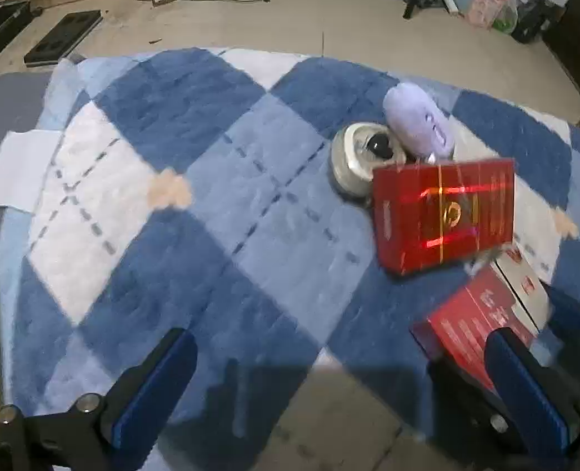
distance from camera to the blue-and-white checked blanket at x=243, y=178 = 19.7 cm
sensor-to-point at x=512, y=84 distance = 105.9 cm
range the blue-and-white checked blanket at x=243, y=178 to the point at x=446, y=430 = 18.3 cm
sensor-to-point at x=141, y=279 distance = 17.2 cm
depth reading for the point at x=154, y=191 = 19.1 cm
